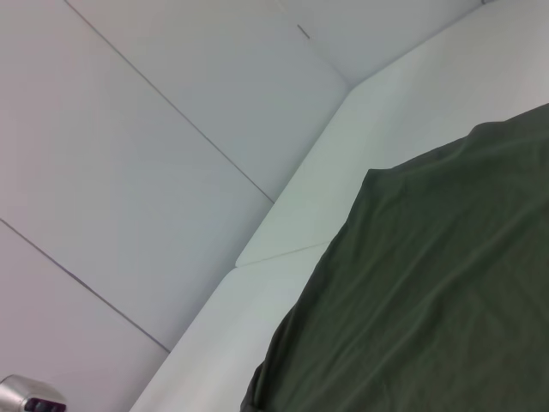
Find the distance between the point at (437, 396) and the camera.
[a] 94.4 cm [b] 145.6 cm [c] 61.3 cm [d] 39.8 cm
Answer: [d] 39.8 cm
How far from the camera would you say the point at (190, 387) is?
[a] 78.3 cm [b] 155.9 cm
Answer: [a] 78.3 cm
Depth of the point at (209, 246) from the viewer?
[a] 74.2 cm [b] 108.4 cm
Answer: [b] 108.4 cm
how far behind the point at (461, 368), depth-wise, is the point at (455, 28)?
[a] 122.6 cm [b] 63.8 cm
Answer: [b] 63.8 cm
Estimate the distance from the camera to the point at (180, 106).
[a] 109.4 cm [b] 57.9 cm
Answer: [a] 109.4 cm
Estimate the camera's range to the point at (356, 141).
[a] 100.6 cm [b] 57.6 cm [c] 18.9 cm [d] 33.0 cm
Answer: [a] 100.6 cm
